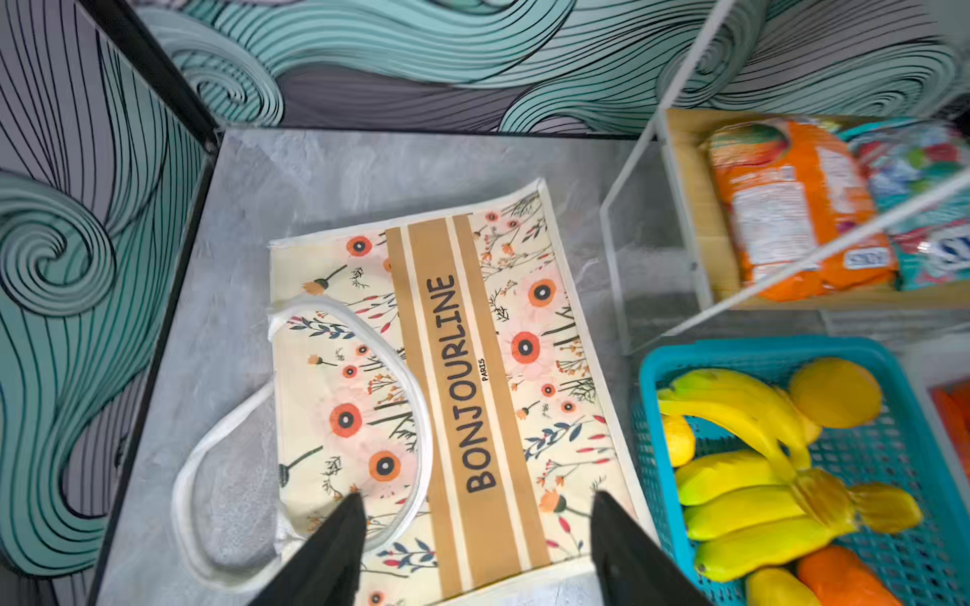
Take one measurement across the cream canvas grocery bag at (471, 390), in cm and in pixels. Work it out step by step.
Actual span ~ 31.4 cm
Edges: (278, 442), (595, 358)
Span in pixels = sqrt((595 - 278)**2 + (442 - 358)**2) = 328 px
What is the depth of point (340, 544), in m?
0.073
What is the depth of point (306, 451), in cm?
30.9
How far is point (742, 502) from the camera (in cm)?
34.1
